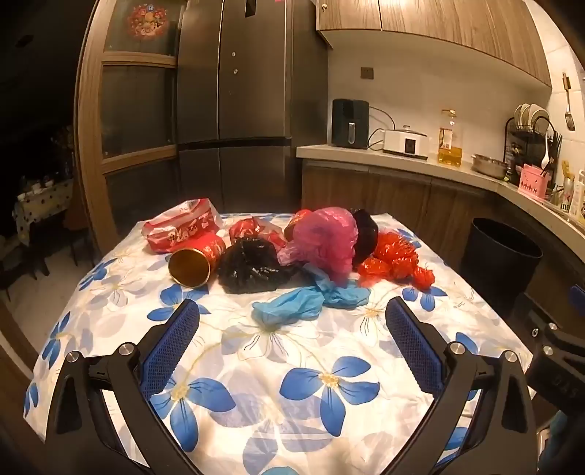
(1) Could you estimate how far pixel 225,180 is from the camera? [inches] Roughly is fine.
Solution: 43
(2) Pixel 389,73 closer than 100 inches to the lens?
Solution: yes
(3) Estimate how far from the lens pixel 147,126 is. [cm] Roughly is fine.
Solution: 101
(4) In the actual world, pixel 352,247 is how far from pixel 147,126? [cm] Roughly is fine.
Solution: 135
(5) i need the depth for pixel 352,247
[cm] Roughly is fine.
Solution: 31
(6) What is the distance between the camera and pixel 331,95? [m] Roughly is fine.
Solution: 1.30
